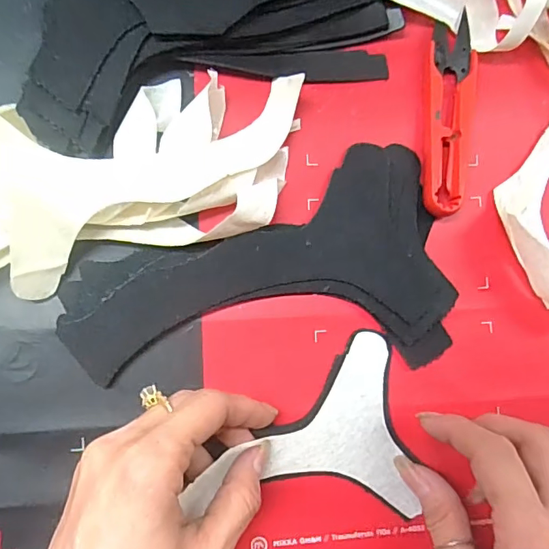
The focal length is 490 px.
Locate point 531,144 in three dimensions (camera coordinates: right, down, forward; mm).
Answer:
(151, -76, 284)

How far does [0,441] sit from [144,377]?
0.072 meters

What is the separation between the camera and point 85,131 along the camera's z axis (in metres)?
0.237

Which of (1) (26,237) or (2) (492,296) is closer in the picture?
(1) (26,237)

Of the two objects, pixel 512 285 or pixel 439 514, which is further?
pixel 512 285

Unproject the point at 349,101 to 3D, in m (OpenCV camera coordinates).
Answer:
(0.041, -0.096, 0.269)

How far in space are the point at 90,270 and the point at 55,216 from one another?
0.033 metres

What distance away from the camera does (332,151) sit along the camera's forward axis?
0.268m

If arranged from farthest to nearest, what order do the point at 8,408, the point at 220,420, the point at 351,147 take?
the point at 351,147 > the point at 8,408 > the point at 220,420

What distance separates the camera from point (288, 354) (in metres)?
0.258

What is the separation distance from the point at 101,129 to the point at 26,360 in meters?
0.119

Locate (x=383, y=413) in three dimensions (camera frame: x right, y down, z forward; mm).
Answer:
(57, 73, 256)

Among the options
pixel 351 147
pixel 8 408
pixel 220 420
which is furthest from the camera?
pixel 351 147

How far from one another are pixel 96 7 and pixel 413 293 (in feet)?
0.706

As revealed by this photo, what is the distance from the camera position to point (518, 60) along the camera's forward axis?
281 mm

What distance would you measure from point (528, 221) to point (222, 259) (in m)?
0.175

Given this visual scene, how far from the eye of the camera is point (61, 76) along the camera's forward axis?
9.12 inches

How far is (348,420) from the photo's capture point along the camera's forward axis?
255mm

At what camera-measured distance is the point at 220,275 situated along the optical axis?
24.7cm

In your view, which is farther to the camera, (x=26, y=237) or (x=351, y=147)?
(x=351, y=147)

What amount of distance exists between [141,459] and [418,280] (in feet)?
0.542

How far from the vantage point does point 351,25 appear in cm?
27.0

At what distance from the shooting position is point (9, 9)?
0.821 ft
